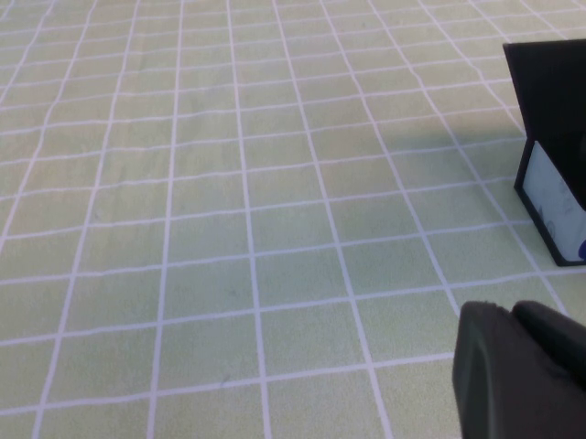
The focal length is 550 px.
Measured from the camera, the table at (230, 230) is 13.8 in away.
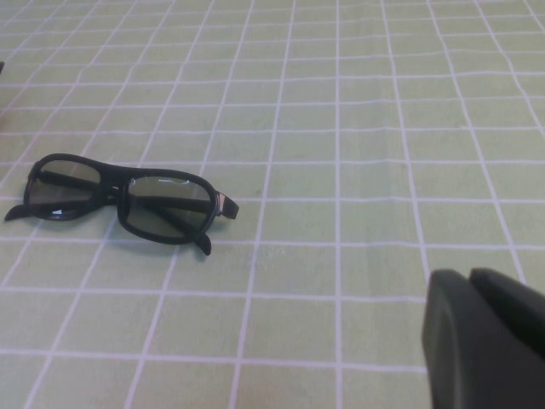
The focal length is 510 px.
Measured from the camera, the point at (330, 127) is 16.1 in away.
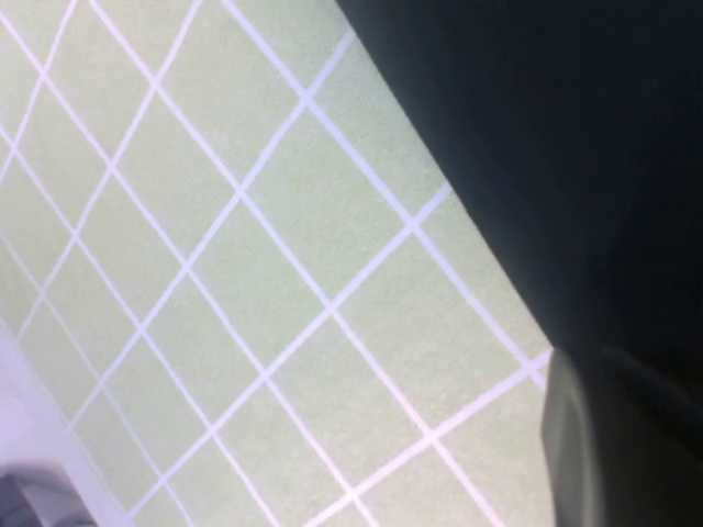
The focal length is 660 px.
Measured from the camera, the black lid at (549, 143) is 6.1 in away.
